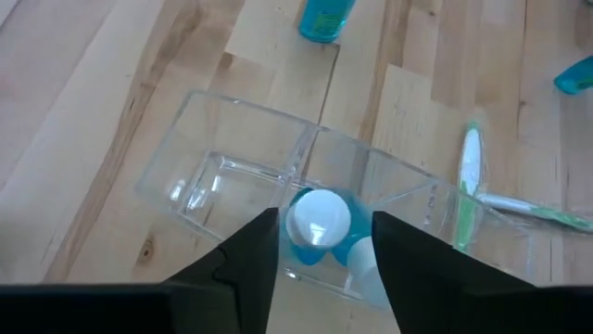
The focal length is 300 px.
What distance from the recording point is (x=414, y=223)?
0.22 m

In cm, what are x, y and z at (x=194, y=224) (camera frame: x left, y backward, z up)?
(6.8, -19.3, -3.5)

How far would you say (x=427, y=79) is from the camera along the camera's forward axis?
0.26 meters

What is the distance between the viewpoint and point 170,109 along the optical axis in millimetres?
210

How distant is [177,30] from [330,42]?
0.12 m

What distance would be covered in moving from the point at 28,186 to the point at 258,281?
186mm

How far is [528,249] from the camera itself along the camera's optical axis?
0.774 feet

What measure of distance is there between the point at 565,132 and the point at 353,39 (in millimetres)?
217

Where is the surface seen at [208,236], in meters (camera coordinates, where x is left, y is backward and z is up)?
(0.058, -0.192, -0.043)

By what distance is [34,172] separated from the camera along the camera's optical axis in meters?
0.18

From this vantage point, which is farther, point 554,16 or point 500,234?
point 554,16

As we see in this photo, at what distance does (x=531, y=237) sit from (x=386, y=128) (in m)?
0.15

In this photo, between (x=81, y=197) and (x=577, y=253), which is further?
(x=577, y=253)

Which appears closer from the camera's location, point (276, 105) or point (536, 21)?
point (276, 105)

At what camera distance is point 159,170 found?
0.20 m

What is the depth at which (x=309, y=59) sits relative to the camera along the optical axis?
24.4 centimetres

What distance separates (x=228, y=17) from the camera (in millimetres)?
239
